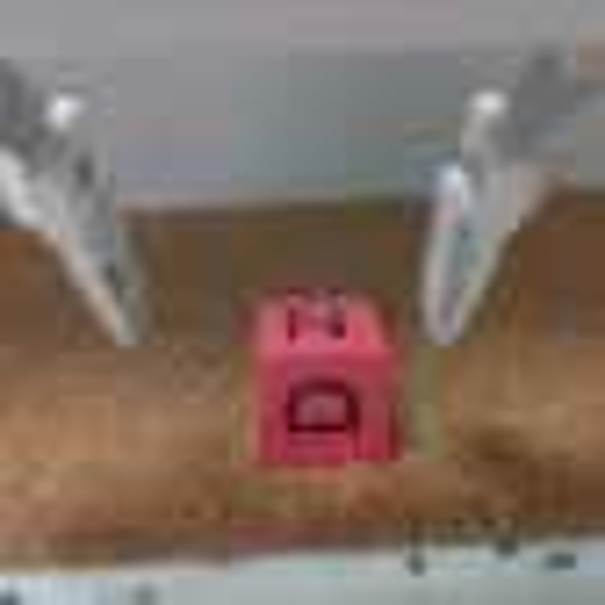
In this image, the depth of the spot at pixel 39,565 is roughly 17.0 centimetres.
Out of the spot at pixel 565,385 and the spot at pixel 226,514, the one further from the camera is the spot at pixel 565,385.
The spot at pixel 226,385 lies at roughly 23.8 centimetres from the camera.
Relative to the camera, the spot at pixel 104,111 sits at a depth of 42.7 centimetres.
